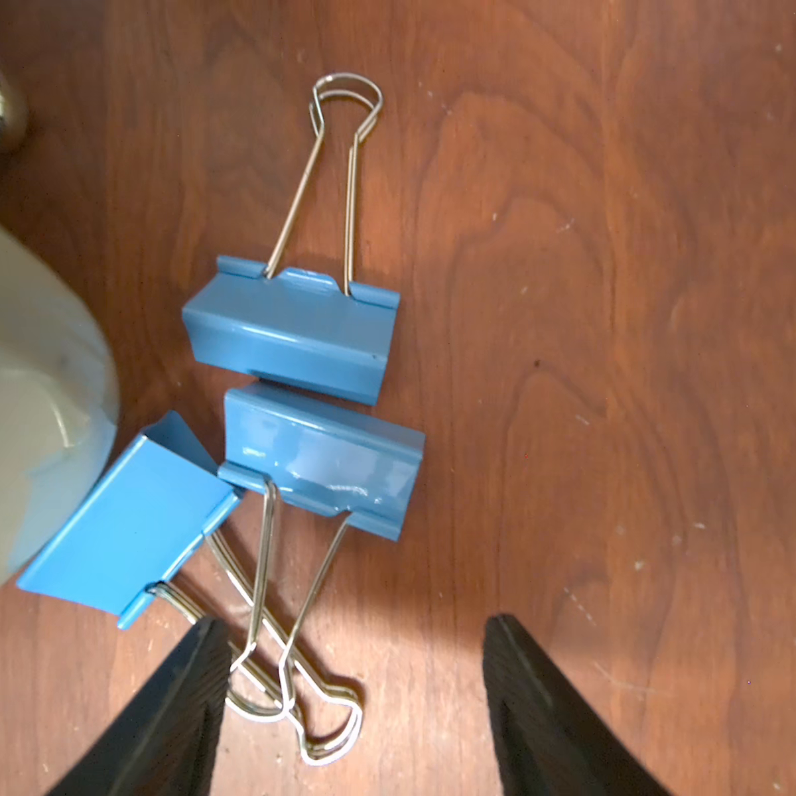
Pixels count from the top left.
In the wrist image, what vertical offset does the blue binder clip at column 280, row 327 have from the end effector's pointing axis (metres)?
up: 0.051 m
Sideways distance, fingertips to the blue binder clip at column 280, row 327 (metres)?
left: 0.021 m
Looking down the gripper's axis, how far ahead of the tips is the blue binder clip at column 280, row 327 (metres)?
0.043 m
